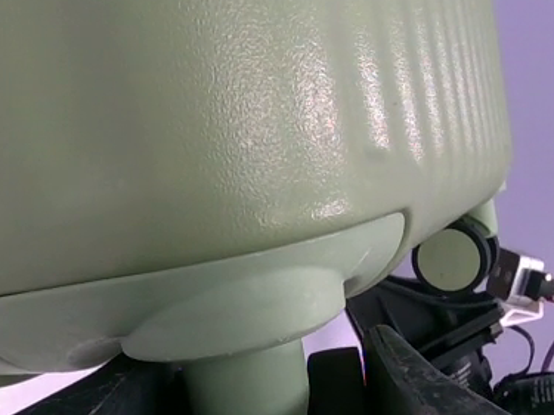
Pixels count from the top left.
Q: Which is closest to the camera between the shell at [160, 99] and the surface at [430, 160]?
a: the surface at [430, 160]
b: the shell at [160, 99]
A: b: the shell at [160, 99]
Q: what is distance of the surface at [8, 40] to the camera
a: 6 cm
b: 9 cm
A: b: 9 cm
Q: Guess how far the surface at [507, 290] is from the lens.
a: 44 cm
b: 26 cm
A: a: 44 cm
Q: If I'm looking through this camera, how far away is the surface at [210, 204]?
a: 5 cm
b: 9 cm
c: 17 cm
A: b: 9 cm
Q: Using depth, how far is the shell at [160, 99] from the surface at [226, 380]?
a: 3 cm
b: 5 cm
c: 15 cm
d: 9 cm
A: b: 5 cm
Q: How much distance separates the camera from the surface at [226, 380]?
a: 11 cm
b: 36 cm
c: 19 cm
A: a: 11 cm
Q: How much distance separates the camera from the surface at [114, 138]?
a: 5 cm
b: 9 cm
c: 3 cm
A: b: 9 cm
